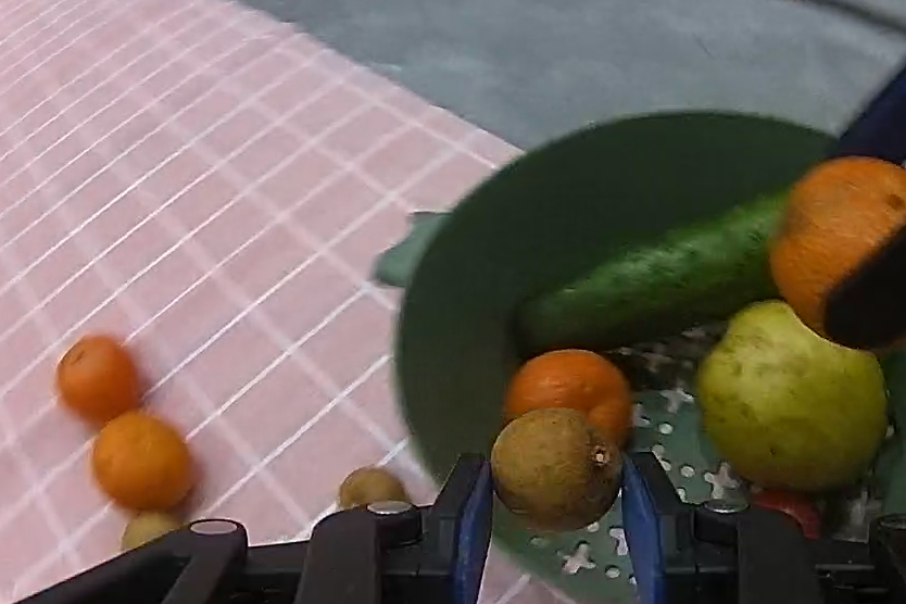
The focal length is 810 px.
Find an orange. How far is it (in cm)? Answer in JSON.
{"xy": [582, 381], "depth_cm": 27.8}
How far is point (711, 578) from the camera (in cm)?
10.5
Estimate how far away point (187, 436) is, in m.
0.325
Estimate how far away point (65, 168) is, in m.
0.467
